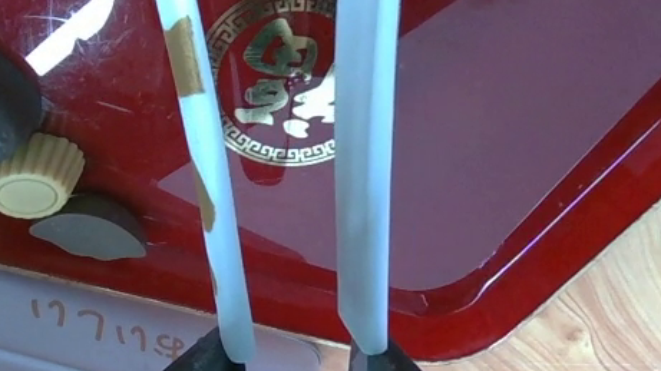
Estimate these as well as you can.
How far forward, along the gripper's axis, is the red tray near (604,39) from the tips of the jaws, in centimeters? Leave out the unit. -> 8
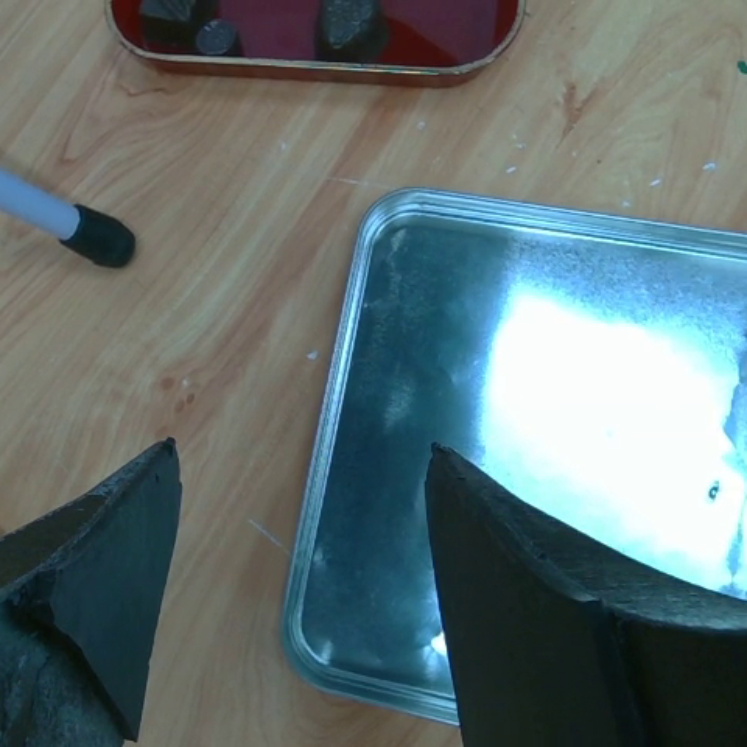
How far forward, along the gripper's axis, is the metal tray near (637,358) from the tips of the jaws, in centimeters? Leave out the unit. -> 8
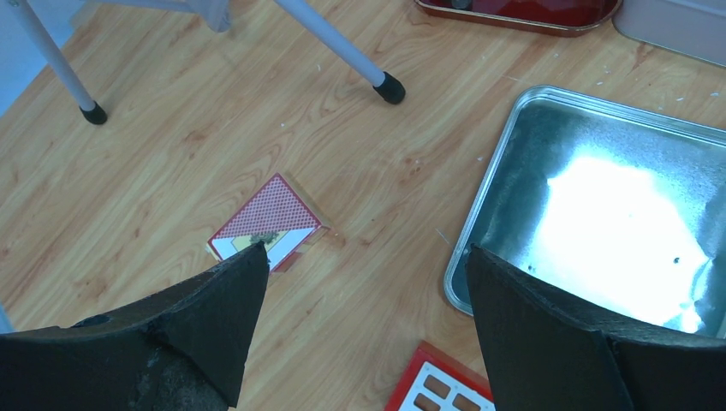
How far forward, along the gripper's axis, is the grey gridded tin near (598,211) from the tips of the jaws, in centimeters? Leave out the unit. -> 9
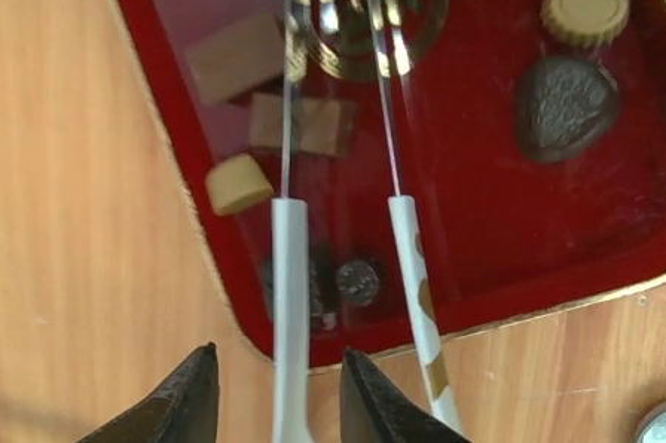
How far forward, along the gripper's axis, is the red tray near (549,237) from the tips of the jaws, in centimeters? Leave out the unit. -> 7
